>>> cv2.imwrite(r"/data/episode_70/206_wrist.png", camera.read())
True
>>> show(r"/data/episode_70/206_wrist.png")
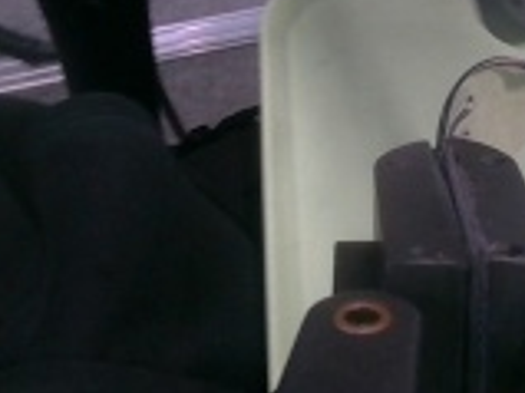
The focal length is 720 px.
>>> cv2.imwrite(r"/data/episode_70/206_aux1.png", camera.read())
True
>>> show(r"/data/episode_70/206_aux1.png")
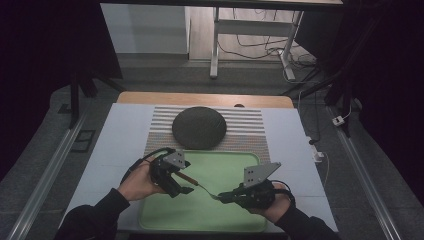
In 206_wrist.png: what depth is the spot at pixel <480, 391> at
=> 8.0 cm
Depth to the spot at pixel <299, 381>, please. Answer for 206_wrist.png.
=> 6.5 cm
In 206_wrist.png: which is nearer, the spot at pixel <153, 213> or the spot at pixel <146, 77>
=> the spot at pixel <153, 213>
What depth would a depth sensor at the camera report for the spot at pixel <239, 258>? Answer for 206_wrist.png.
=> 27.8 cm
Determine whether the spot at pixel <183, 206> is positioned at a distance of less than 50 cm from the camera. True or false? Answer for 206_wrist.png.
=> true
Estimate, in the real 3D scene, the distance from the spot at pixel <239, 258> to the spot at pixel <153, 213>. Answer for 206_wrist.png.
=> 3.6 cm
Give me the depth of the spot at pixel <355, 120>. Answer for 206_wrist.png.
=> 28.9 cm
